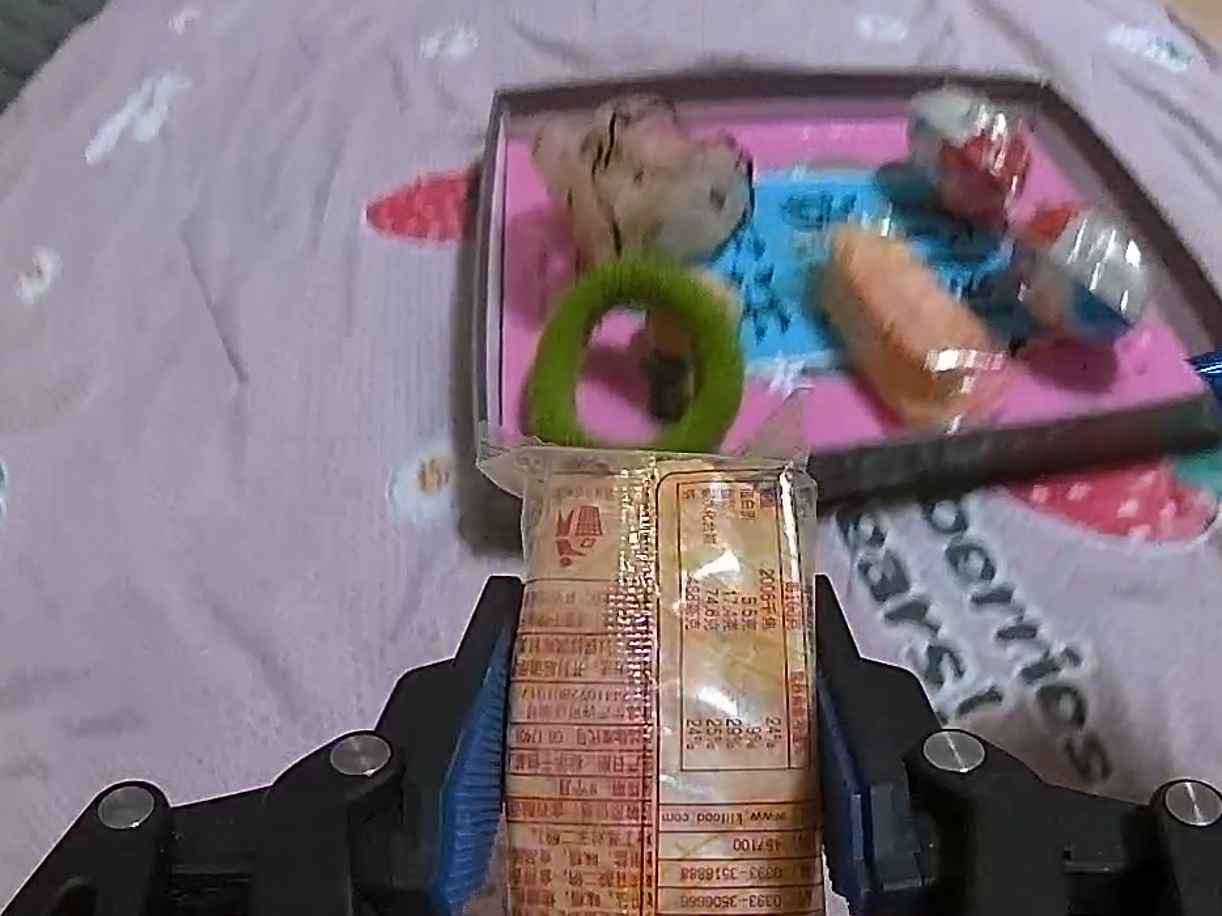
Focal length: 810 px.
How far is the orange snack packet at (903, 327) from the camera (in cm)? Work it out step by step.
Actual size ≈ 4.6 cm
Opposite edges: (854, 375), (944, 289)
Apparent size = sqrt((944 - 854)^2 + (375 - 289)^2) = 124 px
Distance = focal length * actual size / apparent size = 810 * 4.6 / 124 = 30.0 cm
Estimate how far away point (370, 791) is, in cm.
6.9
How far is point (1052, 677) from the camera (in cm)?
21.5
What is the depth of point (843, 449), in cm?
24.3
